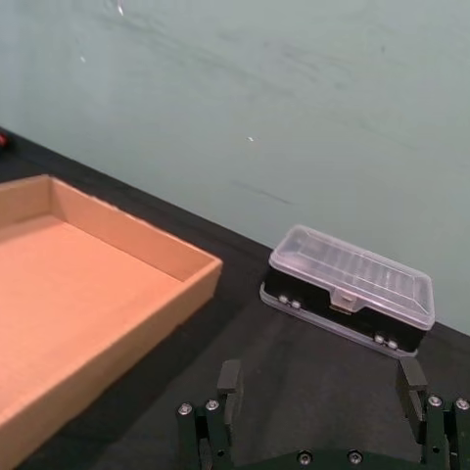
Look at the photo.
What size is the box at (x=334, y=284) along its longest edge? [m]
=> 0.153 meters
